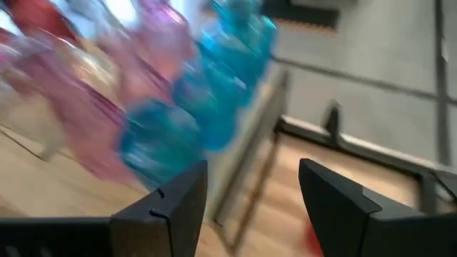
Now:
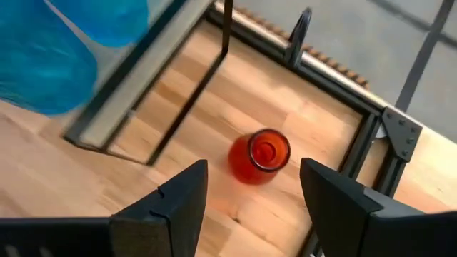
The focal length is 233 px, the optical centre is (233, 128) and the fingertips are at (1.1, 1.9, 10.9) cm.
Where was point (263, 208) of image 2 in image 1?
out of view
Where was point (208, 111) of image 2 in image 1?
[277, 198]
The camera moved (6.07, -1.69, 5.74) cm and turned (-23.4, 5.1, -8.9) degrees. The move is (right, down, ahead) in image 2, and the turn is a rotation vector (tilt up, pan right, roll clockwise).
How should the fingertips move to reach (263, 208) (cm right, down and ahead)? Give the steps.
Same point in image 1: out of view, so can't triangulate
Depth by eye ≈ 31.1 cm
Right of the camera = (x − centre x) × depth / focal length = (263 − 233) × 31.1 / 233 = 4.0 cm
Down from the camera = (y − centre y) × depth / focal length = (208 − 128) × 31.1 / 233 = 10.7 cm
From the fingertips = (right, down, depth) − fingertips = (4.0, 10.7, 31.1) − (1.1, 1.9, 10.9) = (2.9, 8.8, 20.2) cm
Is that point where the fingertips would close? no
